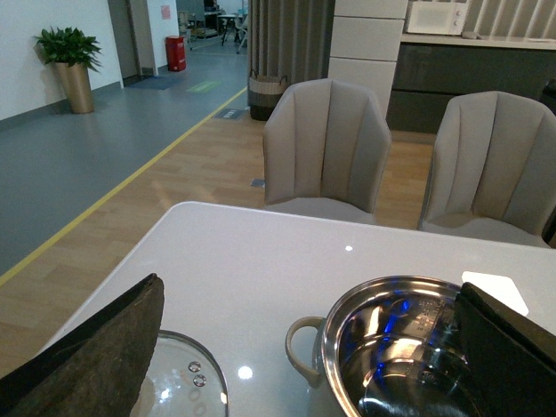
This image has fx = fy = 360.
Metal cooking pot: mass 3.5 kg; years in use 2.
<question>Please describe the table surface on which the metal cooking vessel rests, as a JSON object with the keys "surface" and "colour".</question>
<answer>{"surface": "table", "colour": "white"}</answer>
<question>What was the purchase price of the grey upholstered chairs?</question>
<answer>The photo cannot show that.</answer>
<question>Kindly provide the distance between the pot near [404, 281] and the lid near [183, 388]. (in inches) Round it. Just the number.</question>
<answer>12</answer>
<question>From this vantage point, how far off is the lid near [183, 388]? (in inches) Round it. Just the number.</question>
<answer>18</answer>
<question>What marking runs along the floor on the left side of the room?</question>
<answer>A long, straight yellow line runs along the floor.</answer>
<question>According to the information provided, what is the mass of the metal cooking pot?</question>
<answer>3.5 kg</answer>
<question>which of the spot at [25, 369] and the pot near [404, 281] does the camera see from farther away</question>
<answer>pot near [404, 281]</answer>
